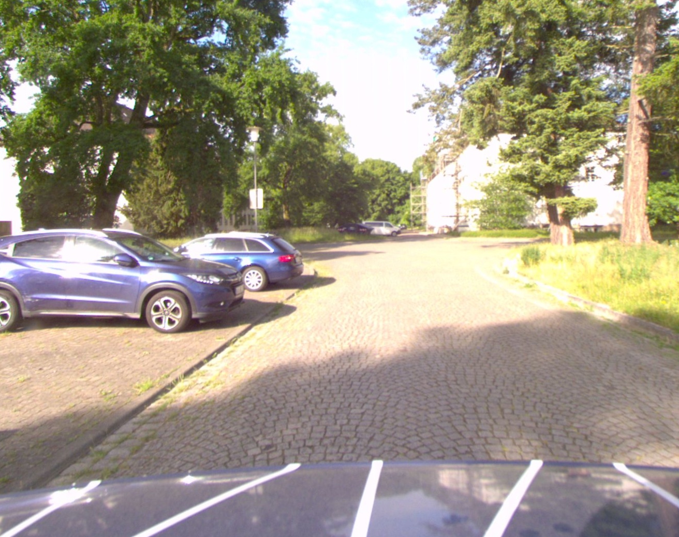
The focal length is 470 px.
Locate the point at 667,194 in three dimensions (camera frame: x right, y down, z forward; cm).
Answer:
(1261, -278, 1679)

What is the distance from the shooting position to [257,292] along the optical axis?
12.0 metres

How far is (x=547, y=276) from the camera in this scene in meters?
12.6

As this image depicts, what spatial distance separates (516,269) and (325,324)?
31.7 ft

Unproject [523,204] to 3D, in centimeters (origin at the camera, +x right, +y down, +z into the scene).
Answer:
(1882, -647, 4587)

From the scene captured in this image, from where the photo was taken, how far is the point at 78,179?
24315 millimetres

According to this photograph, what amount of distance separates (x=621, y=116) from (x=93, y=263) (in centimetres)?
2177

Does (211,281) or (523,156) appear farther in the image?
(523,156)

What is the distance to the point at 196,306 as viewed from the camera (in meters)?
7.35

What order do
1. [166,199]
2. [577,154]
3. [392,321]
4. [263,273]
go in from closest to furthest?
[392,321] < [263,273] < [577,154] < [166,199]

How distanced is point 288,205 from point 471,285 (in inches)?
2096

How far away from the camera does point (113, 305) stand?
7.39m

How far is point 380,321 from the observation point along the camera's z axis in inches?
323

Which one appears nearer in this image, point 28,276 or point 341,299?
point 28,276

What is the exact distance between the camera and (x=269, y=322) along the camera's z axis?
9044 mm

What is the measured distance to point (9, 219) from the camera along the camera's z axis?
58.2 meters

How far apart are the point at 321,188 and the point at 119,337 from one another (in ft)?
181

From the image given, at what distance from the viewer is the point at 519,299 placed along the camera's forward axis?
10.3 m

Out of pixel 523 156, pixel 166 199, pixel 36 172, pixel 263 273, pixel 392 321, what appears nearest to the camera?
pixel 392 321

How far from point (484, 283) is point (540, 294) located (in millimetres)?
2110

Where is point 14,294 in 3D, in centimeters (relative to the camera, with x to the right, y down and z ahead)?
(-479, 36, 754)

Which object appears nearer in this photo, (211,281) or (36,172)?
(211,281)

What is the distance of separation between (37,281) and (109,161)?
19.1 meters
